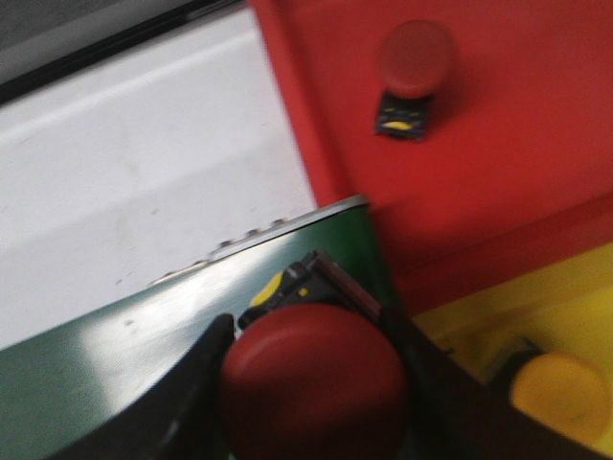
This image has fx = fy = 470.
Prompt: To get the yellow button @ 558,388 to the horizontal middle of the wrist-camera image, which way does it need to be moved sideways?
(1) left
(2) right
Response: 1

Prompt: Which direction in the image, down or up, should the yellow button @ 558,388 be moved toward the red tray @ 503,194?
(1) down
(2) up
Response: 2

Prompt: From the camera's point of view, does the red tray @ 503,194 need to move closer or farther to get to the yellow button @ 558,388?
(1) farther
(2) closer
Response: 2

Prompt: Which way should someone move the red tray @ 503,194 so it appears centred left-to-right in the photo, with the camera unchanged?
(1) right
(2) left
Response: 2

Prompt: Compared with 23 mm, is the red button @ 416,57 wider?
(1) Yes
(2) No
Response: 1

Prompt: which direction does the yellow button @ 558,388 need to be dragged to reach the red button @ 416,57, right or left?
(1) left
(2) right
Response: 1

